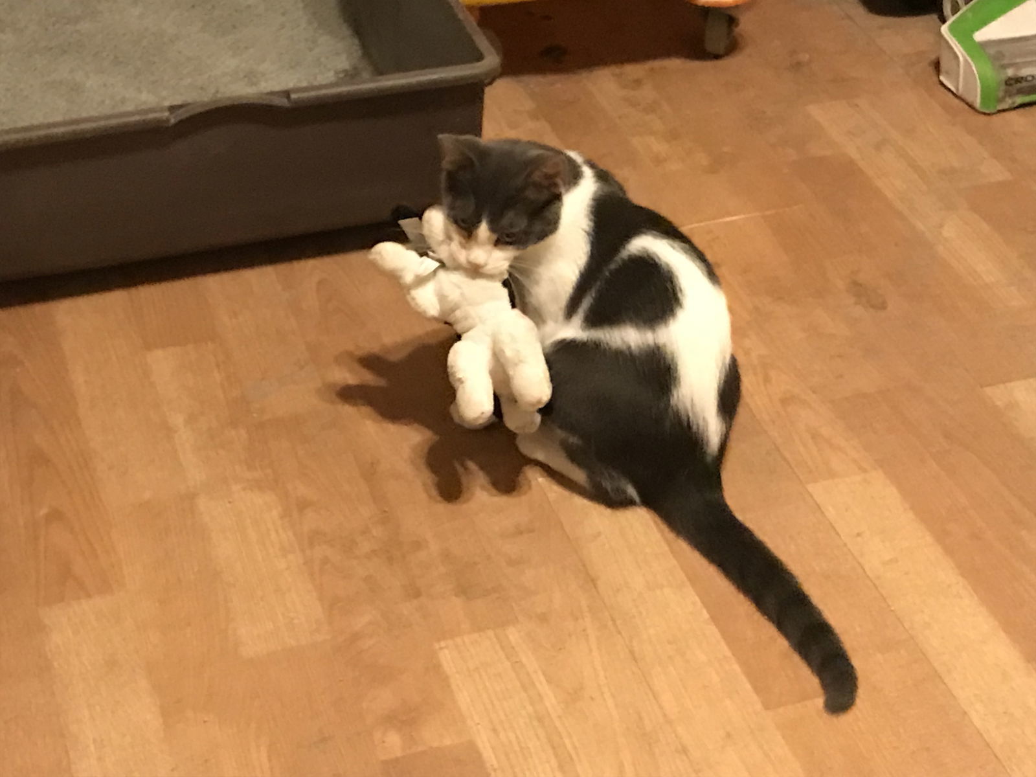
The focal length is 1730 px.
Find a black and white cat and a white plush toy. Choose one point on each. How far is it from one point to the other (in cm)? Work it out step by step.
Black and white cat: pixel (627, 360), depth ≈ 112.3 cm
White plush toy: pixel (480, 331), depth ≈ 110.2 cm
Gap in the image plane ≈ 9.7 cm
Depth gap = 112.3 - 110.2 = 2.1 cm
Total distance = √(gap in the image plane² + depth gap²) = √(9.7² + 2.1²) = 9.9 cm
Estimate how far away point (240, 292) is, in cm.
132.8
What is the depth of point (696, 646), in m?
1.11
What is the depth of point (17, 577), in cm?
112.0
